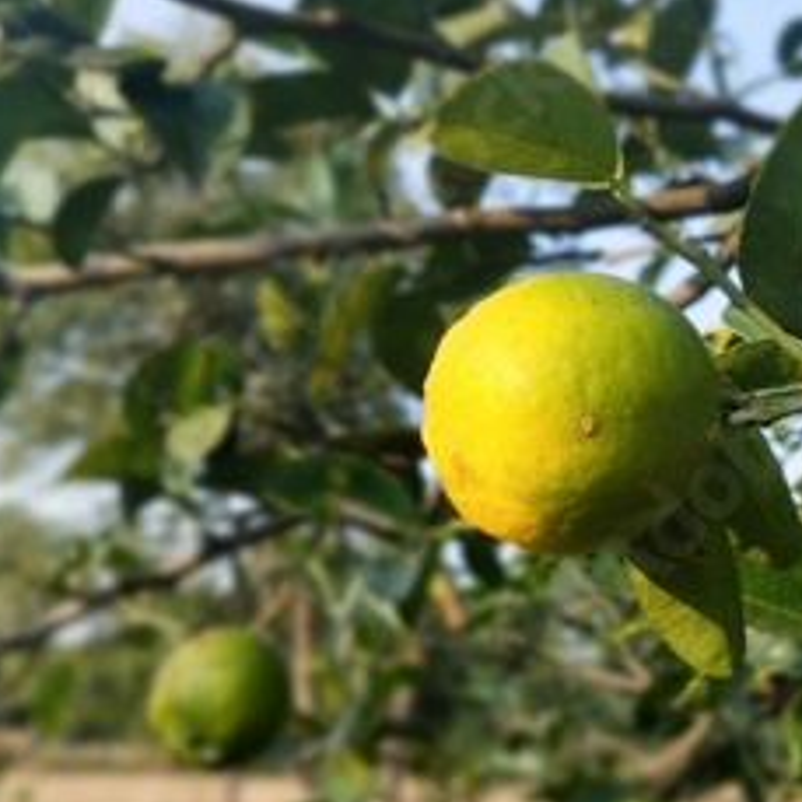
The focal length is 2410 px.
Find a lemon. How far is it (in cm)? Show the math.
Location: (569, 411)
Opposite edges: (432, 460), (712, 362)
Apparent size = √((712 − 432)² + (460 − 362)²) = 297 px
Actual size ≈ 4.6 cm
Depth = focal length × actual size / apparent size = 2410 × 4.6 / 297 = 37.3 cm
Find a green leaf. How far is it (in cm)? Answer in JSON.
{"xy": [789, 215], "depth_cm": 41.9}
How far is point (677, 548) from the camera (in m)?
0.404
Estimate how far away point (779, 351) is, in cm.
41.5
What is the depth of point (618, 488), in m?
0.375
